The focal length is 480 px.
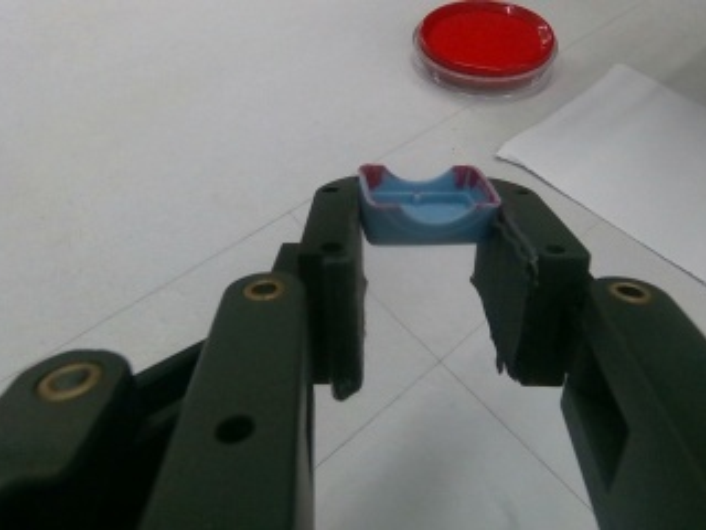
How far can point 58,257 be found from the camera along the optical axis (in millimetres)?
196

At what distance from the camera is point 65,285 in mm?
187

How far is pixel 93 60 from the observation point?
0.284m

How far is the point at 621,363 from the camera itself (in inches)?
2.49

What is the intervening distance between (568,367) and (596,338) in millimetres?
14

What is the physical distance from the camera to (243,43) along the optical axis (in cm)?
29.0

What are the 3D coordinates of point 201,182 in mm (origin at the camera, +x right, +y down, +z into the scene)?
(-67, -37, 219)

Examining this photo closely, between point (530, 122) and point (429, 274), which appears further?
point (530, 122)

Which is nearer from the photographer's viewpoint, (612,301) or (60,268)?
(612,301)

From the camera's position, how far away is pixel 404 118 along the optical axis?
0.241m

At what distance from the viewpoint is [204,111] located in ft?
0.822

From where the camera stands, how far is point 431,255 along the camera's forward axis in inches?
7.41

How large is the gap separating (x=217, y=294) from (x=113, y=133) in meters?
0.118

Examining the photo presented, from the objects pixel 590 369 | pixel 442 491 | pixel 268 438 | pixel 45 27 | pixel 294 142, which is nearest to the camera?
pixel 268 438

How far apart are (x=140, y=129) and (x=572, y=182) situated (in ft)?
0.687

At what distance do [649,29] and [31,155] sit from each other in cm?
35.1

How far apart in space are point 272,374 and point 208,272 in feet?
0.442

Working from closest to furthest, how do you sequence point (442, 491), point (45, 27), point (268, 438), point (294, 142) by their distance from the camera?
1. point (268, 438)
2. point (442, 491)
3. point (294, 142)
4. point (45, 27)

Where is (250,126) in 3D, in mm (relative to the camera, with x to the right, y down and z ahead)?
(-51, -69, 242)

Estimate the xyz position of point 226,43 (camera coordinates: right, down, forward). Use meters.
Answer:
(-0.075, -0.133, 0.291)

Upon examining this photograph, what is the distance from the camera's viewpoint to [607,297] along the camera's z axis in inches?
2.93

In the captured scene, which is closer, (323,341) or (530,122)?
(323,341)

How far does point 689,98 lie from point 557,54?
0.075m
